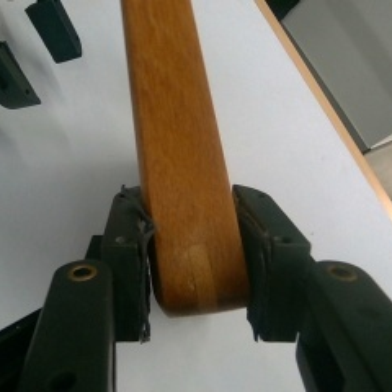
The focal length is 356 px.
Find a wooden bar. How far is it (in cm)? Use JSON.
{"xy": [173, 137], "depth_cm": 9.4}
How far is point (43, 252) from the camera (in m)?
0.212
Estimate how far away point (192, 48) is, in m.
0.109
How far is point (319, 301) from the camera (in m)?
0.065
